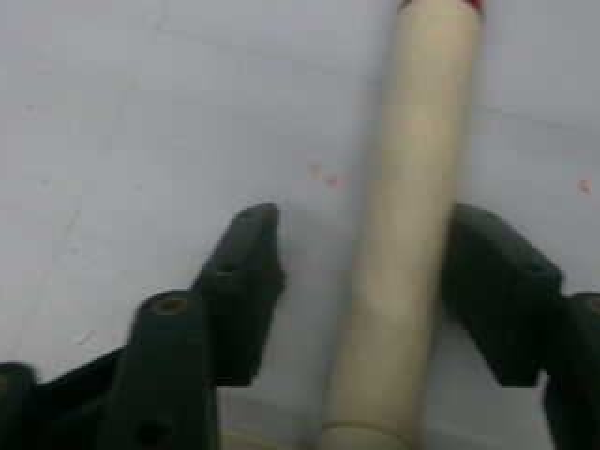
From the viewpoint of this photo, the brush handle near (411, 216) is 8.7 centimeters away.
From the camera's viewpoint, the farther of pixel (486, 420) and pixel (199, 317) is pixel (486, 420).
The range from the camera to pixel (314, 244) is 11.2 centimeters.
As for pixel (389, 306) and pixel (554, 150), the farther away is pixel (554, 150).
The camera sees pixel (57, 237) at a depth of 11.7 centimeters.
